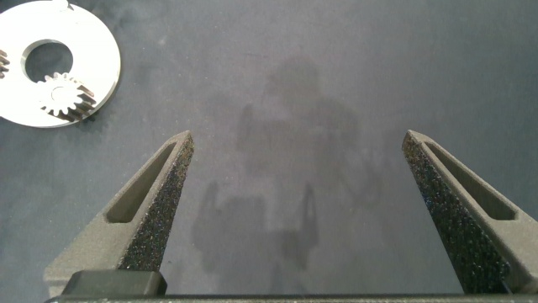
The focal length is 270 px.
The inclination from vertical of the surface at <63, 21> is 87°.
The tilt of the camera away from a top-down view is 10°.
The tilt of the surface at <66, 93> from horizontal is 6°.
